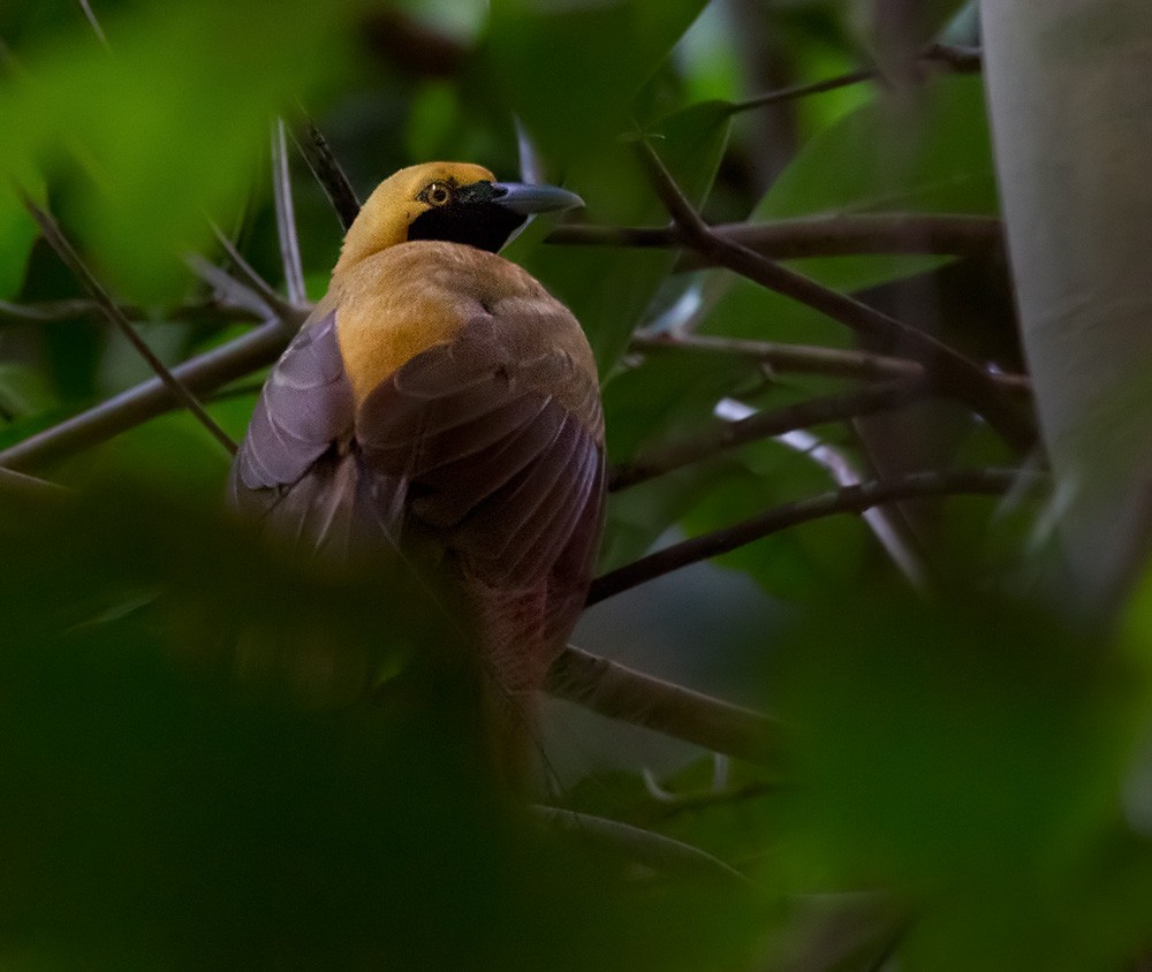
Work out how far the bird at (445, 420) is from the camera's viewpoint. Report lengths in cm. 82 cm.
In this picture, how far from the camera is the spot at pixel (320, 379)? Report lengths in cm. 86 cm.
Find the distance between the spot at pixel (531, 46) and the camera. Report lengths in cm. 47 cm.
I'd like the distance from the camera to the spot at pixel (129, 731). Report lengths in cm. 41 cm.
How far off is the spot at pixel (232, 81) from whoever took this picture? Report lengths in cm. 44 cm.
